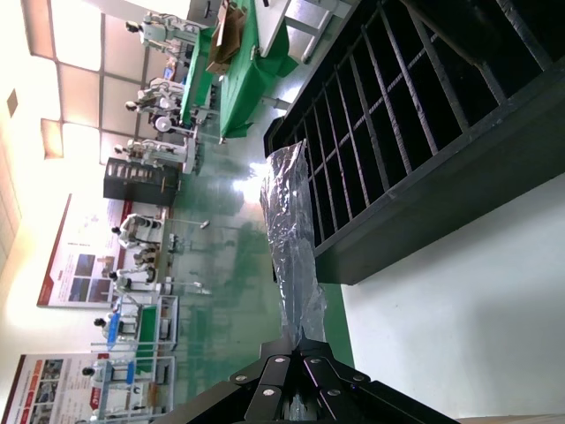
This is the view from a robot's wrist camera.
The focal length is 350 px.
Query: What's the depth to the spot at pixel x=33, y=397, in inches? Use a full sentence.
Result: The depth of the spot at pixel x=33, y=397 is 253.2 inches.
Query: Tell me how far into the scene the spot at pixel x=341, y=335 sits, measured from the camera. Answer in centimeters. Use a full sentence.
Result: The spot at pixel x=341, y=335 appears at a camera distance of 194.5 centimeters.
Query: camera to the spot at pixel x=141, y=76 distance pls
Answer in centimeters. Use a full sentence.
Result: Seen from the camera, the spot at pixel x=141, y=76 lies at a depth of 690.6 centimeters.
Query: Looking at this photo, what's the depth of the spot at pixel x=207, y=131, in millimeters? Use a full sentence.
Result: From the lens, the spot at pixel x=207, y=131 is about 6493 millimeters away.
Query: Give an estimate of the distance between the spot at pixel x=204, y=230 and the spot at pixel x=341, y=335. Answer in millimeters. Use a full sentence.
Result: As the crow flies, the spot at pixel x=204, y=230 to the spot at pixel x=341, y=335 is 4051 millimeters.
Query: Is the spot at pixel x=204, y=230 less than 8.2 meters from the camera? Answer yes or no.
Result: Yes.
